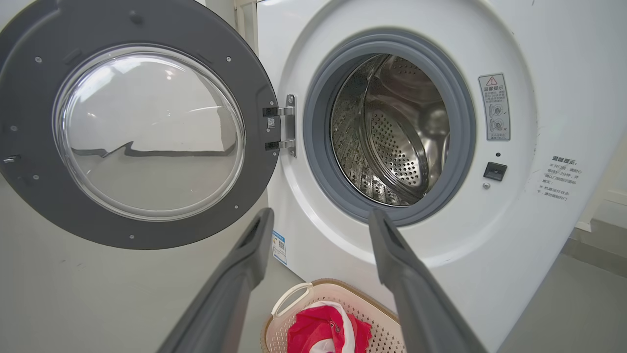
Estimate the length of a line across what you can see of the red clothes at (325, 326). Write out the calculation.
Actual size ≈ 18.1 cm
Opposite edges: (290, 326), (371, 326)
Apparent size = 371 - 290 = 81 px
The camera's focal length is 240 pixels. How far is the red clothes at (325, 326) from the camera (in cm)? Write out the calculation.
Depth = focal length × actual size / apparent size = 240 × 18.1 / 81 = 53.6 cm
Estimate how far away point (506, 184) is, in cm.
31.5
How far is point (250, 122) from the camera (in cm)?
51.0
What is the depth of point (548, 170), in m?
0.266
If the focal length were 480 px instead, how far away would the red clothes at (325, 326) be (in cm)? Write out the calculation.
Depth = focal length × actual size / apparent size = 480 × 18.1 / 81 = 107.3 cm
